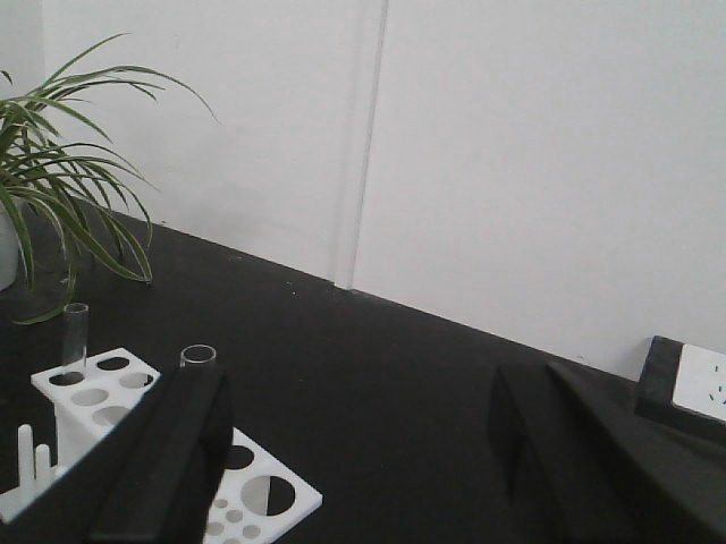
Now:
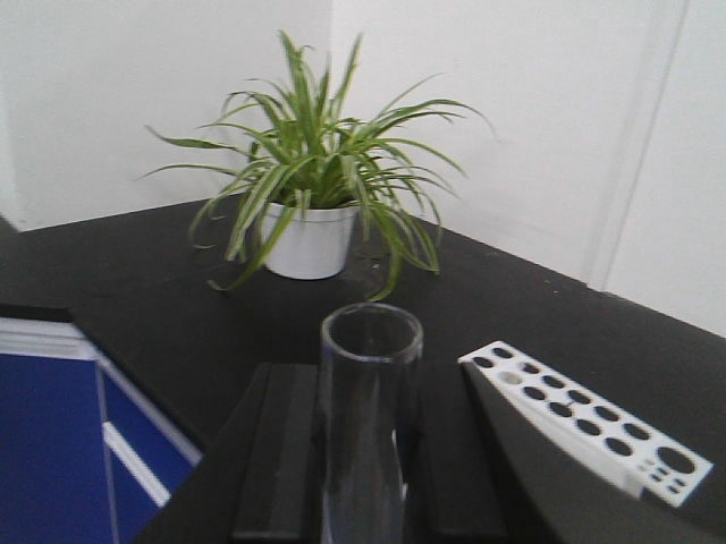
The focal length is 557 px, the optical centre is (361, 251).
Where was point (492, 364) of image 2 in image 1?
[82, 379]
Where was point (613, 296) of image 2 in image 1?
[359, 293]
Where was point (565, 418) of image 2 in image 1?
hidden
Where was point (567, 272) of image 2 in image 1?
[315, 272]
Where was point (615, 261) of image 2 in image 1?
[358, 254]
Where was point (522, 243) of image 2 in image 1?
[268, 244]
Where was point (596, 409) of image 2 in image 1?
hidden
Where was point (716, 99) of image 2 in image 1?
[427, 65]
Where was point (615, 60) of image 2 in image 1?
[329, 28]
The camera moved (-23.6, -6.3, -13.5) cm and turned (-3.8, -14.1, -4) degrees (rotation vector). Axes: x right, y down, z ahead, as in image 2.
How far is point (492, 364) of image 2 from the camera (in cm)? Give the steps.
In image 1: (82, 379)
Lens distortion: small
Without the rotation = (82, 379) rotated by (3.8, 14.1, 4) degrees = (233, 318)
Parallax in x = 233 − 492 = -259 px
Pixels from centre = 233 − 361 = -128 px
Depth = (focal length × move right − pixels from centre × move ahead) ÷ parallax = (557 × (-23.6) − (-128) × (-13.5)) ÷ (-259) = (-13145.2 − 1728) ÷ (-259) = -14873.2 ÷ (-259) = 57.4 cm
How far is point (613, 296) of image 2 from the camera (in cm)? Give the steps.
In image 1: (359, 293)
Lens distortion: small
Without the rotation = (359, 293) rotated by (3.8, 14.1, 4) degrees = (497, 261)
Parallax in x = 497 − 613 = -116 px
Pixels from centre = 497 − 361 = 136 px
Depth = (focal length × move right − pixels from centre × move ahead) ÷ parallax = (557 × (-23.6) − 136 × (-13.5)) ÷ (-116) = (-13145.2 − (-1836)) ÷ (-116) = -11309.2 ÷ (-116) = 97.5 cm
